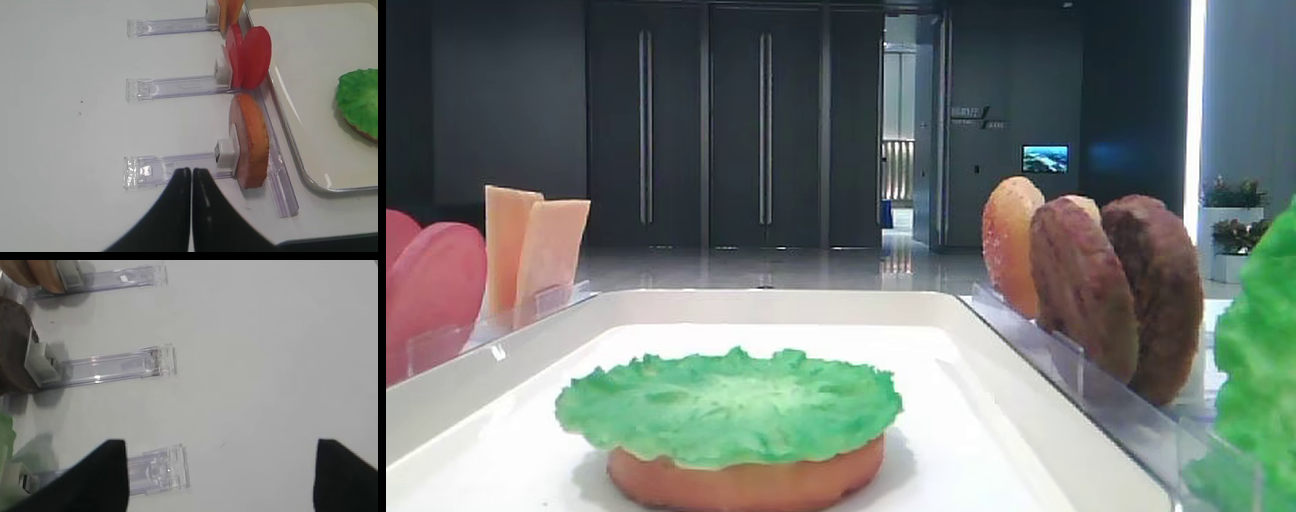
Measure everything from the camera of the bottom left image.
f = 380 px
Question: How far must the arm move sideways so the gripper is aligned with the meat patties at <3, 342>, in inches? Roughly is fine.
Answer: Left 7 in.

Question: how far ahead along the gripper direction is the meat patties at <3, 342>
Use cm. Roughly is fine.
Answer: 22 cm.

